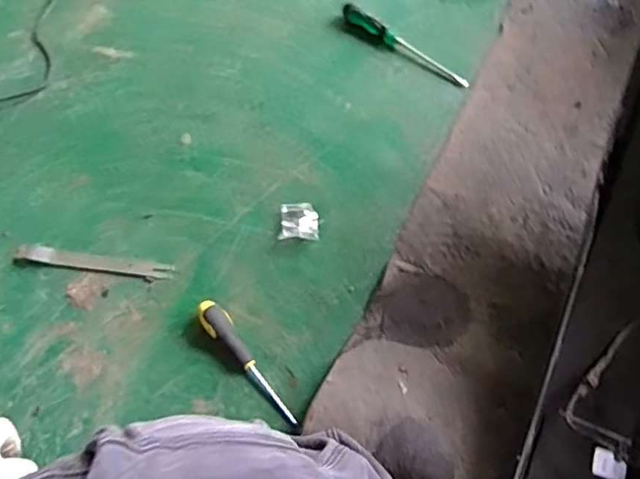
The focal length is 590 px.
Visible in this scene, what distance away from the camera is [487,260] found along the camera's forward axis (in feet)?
2.752

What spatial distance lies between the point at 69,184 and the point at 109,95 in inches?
7.06

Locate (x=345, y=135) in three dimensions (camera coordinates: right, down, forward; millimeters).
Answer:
(41, -170, 951)

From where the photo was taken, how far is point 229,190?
92.4 centimetres

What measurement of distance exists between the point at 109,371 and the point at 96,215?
0.801 feet

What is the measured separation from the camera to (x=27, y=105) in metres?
1.037

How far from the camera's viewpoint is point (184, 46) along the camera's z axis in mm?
1053

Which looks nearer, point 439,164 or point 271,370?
point 271,370

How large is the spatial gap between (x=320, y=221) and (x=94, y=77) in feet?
1.637

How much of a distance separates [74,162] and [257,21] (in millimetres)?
400

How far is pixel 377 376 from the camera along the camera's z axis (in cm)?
76.2

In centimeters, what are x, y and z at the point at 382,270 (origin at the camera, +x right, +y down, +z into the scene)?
(9.2, 4.6, 85.1)

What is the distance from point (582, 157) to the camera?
2.929 feet

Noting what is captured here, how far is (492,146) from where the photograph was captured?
0.923 meters

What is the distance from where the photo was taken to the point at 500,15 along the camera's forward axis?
1036 millimetres

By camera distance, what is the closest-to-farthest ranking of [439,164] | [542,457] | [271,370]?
[542,457] < [271,370] < [439,164]

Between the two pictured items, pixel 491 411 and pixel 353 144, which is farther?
pixel 353 144

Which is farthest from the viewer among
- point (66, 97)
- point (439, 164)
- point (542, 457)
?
point (66, 97)

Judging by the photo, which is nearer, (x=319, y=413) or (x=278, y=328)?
(x=319, y=413)

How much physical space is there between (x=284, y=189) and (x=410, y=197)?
0.645ft

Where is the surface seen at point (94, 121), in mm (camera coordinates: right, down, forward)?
(-374, -196, 1000)

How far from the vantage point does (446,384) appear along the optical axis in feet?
2.515

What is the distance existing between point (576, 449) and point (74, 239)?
2.494ft
